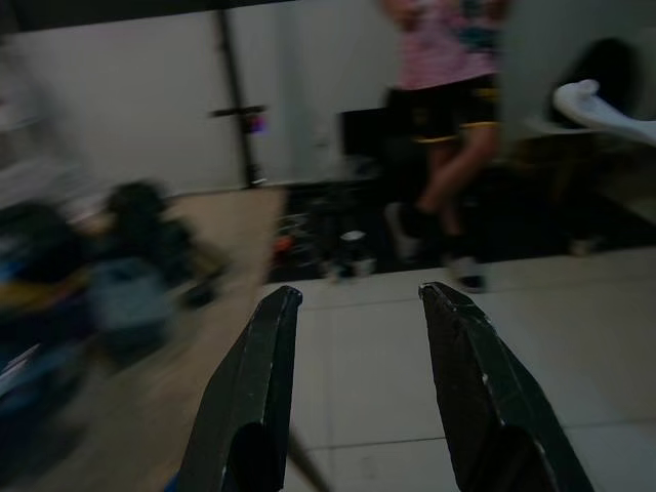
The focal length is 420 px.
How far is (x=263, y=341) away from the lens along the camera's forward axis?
0.080m

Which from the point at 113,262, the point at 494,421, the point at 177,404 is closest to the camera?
the point at 494,421

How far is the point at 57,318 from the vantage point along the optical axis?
261 millimetres

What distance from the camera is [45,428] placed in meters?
0.272

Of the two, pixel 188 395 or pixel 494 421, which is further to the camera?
pixel 188 395

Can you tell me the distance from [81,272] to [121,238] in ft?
0.215

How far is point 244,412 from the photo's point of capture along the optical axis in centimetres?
6.6

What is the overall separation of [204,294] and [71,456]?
6.33 inches

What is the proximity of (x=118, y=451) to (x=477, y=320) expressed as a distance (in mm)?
255

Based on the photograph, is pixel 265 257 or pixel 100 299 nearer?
pixel 100 299

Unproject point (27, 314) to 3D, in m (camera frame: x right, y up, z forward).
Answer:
(-0.177, -0.041, 0.247)

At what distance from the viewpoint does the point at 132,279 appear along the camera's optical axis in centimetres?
35.8

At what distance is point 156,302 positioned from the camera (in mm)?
341

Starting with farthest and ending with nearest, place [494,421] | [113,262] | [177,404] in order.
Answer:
[113,262], [177,404], [494,421]

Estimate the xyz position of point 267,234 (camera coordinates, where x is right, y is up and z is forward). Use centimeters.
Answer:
(-7.3, 1.2, 48.3)

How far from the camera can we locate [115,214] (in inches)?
16.40

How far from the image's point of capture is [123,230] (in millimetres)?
408

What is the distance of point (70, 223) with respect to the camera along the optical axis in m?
0.350

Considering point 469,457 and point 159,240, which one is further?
point 159,240

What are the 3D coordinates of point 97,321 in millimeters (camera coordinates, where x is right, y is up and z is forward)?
(-175, -58, 317)

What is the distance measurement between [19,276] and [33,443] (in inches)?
4.34

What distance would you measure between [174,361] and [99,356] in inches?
2.43

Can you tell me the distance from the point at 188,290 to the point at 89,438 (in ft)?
0.493
